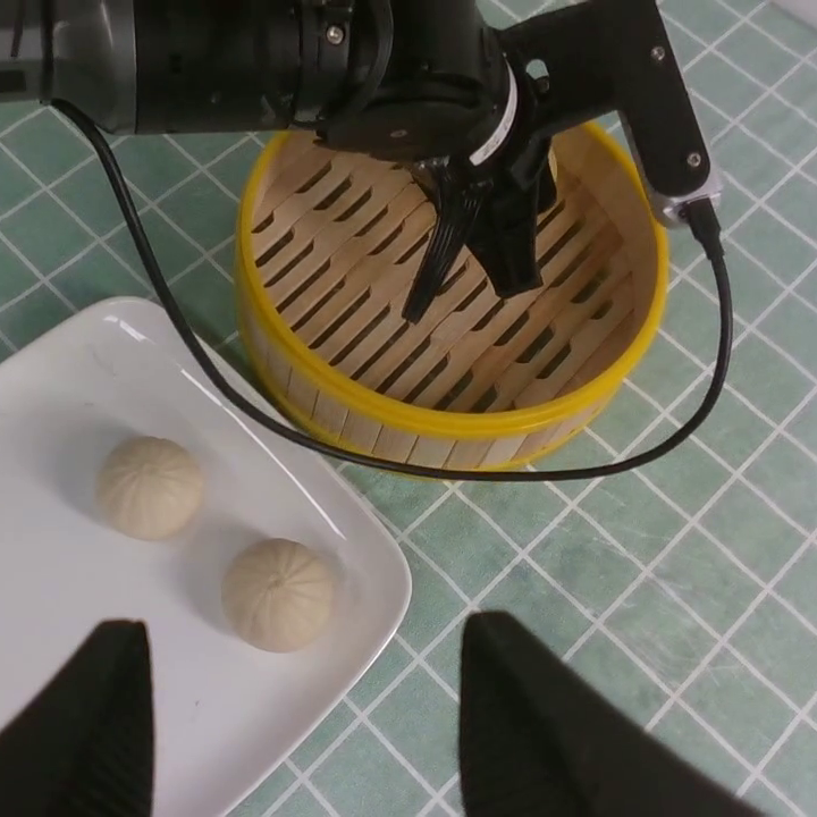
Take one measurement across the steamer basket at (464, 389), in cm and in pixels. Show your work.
Physical size ≈ 21.6 cm
Edges: (238, 307), (663, 293)
Size in the image = √((663 − 238)² + (307 − 293)²) = 425 px
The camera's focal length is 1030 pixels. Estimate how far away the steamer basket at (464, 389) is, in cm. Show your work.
Depth = focal length × physical size ÷ size in the image = 1030 × 21.6 ÷ 425 = 52.3 cm
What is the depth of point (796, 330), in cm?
59.6
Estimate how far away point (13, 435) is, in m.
0.540
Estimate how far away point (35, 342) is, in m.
0.550
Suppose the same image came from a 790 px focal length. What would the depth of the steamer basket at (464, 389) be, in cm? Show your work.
Depth = focal length × physical size ÷ size in the image = 790 × 21.6 ÷ 425 = 40.2 cm
